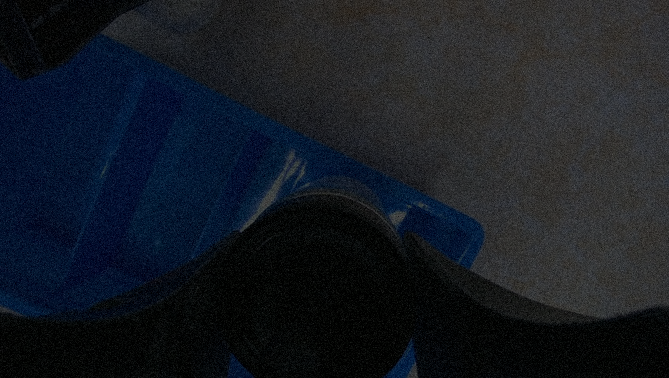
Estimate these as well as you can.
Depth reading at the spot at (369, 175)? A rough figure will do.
22 centimetres
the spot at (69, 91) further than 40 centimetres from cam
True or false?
false
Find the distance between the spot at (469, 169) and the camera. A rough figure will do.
30 centimetres
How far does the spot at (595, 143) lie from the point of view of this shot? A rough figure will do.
30 centimetres
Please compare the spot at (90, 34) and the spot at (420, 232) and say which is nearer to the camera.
the spot at (90, 34)
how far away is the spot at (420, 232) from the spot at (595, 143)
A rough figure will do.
17 centimetres
